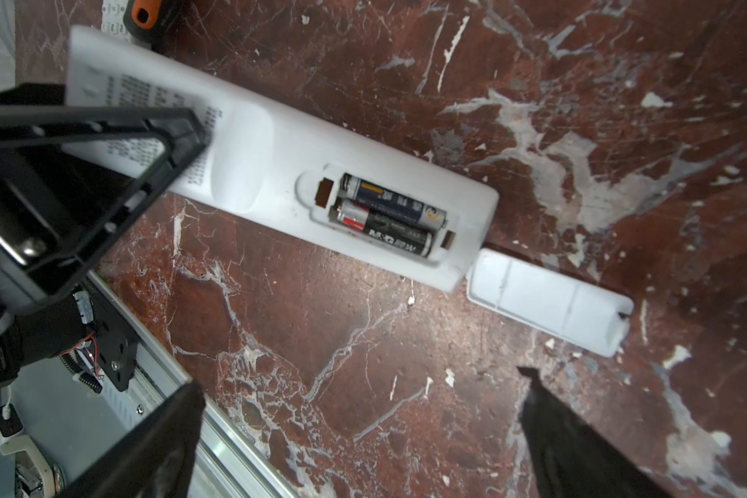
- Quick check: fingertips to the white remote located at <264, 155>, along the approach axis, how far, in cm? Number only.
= 6.9
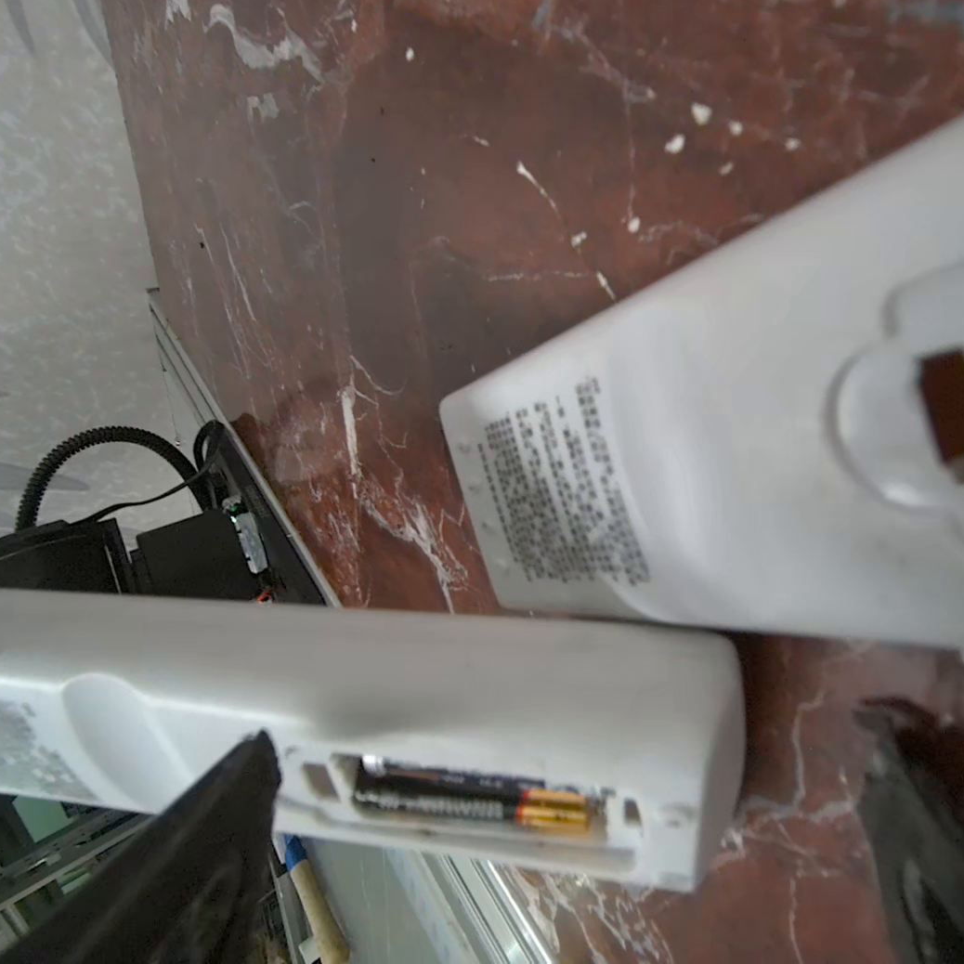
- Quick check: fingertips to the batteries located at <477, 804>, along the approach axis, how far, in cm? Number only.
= 0.5
